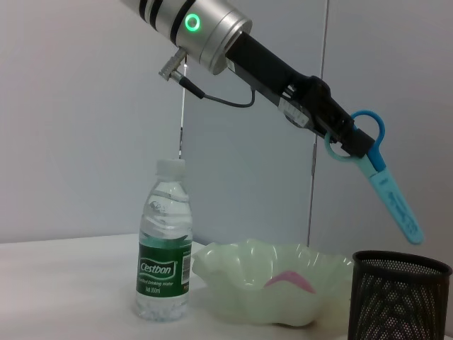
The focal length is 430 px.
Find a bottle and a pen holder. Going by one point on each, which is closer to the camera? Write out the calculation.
Bottle: at (165, 226), depth ≈ 46.6 cm
Pen holder: at (400, 290), depth ≈ 35.0 cm
Comparison: 35.0 < 46.6
Closer to the camera: pen holder
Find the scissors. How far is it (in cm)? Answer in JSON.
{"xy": [371, 166], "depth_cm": 39.8}
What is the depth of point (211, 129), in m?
0.88
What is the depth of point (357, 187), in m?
0.59
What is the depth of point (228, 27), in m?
0.38
